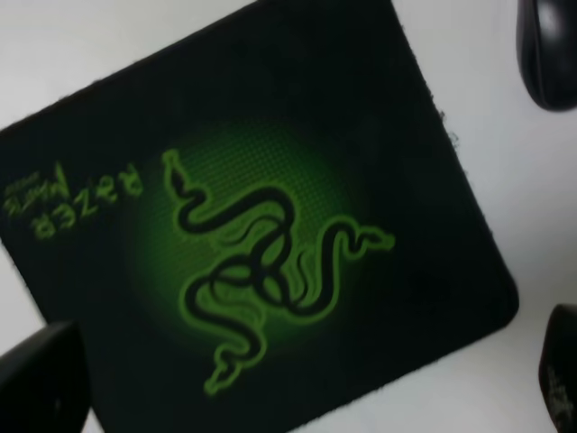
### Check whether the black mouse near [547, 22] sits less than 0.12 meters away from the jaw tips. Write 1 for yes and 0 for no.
0

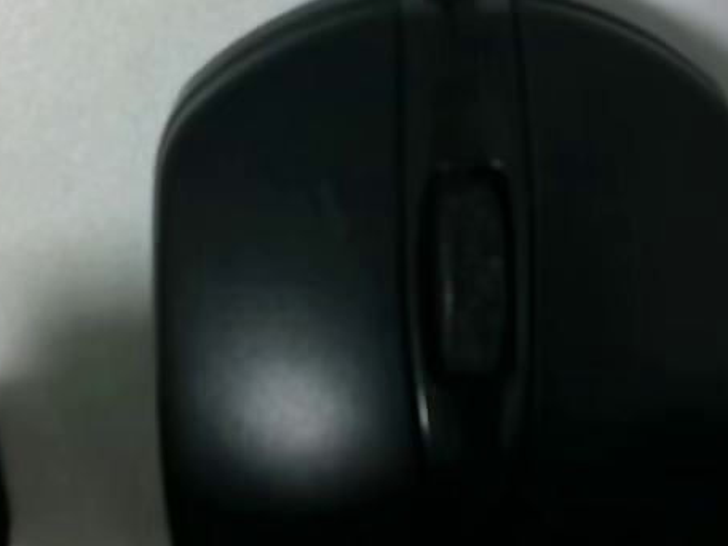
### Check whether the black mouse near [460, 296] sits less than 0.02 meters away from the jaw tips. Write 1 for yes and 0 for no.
0

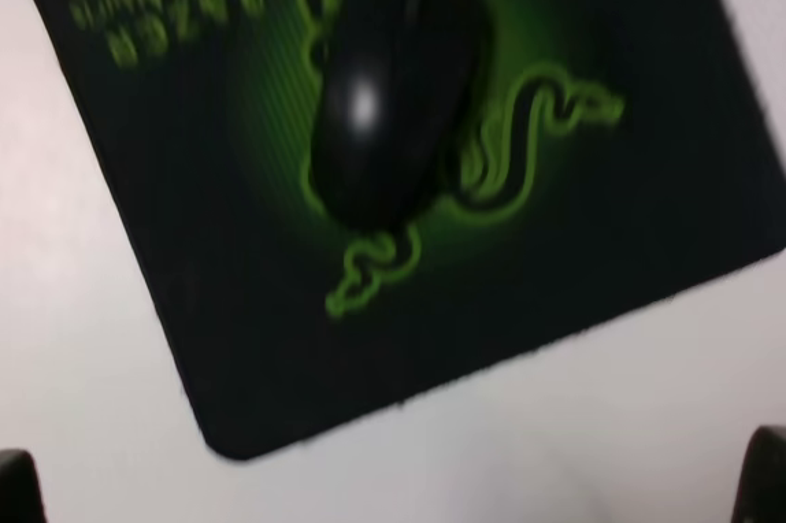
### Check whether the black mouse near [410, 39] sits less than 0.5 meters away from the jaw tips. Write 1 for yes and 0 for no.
1

